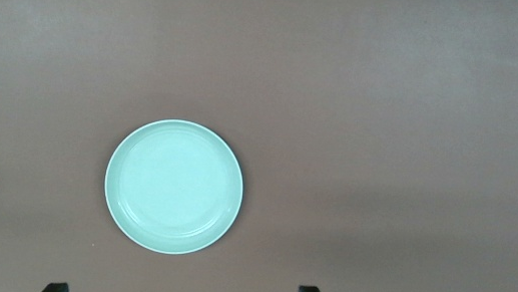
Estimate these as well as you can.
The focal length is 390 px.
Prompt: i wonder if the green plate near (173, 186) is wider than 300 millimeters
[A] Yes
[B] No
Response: B

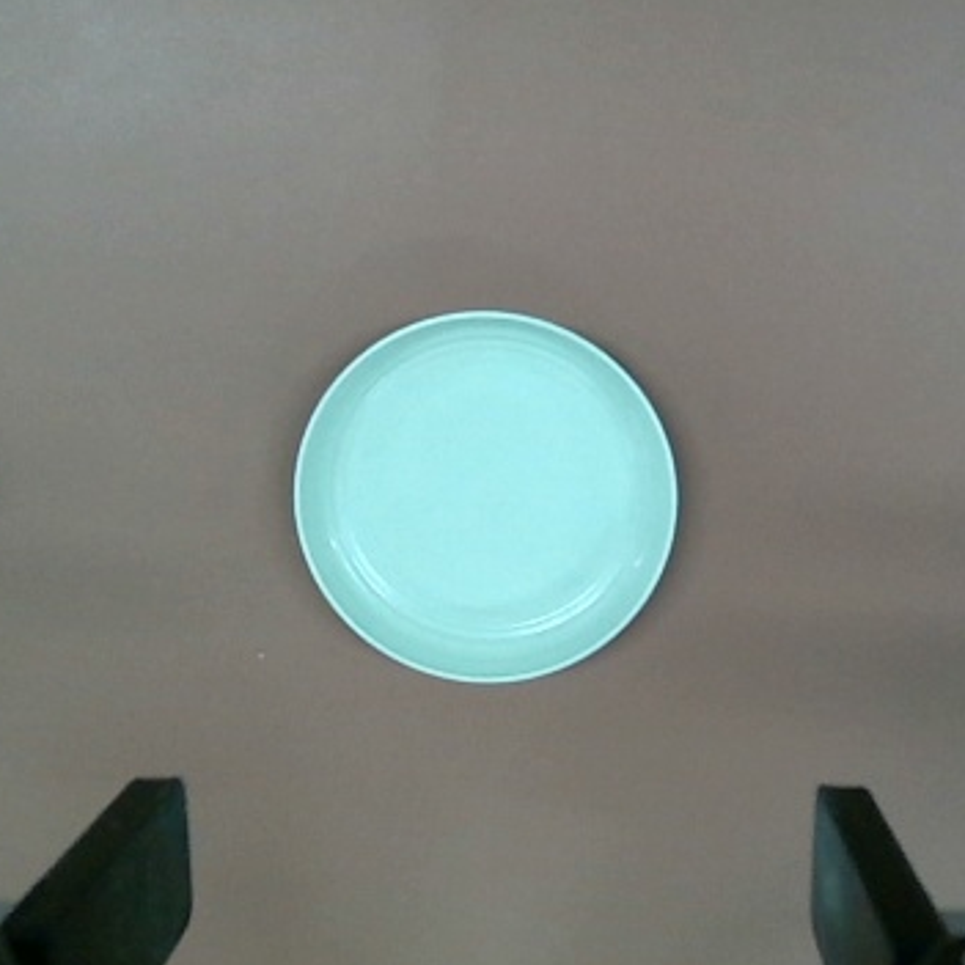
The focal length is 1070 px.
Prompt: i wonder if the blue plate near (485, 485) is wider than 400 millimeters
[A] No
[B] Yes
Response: A

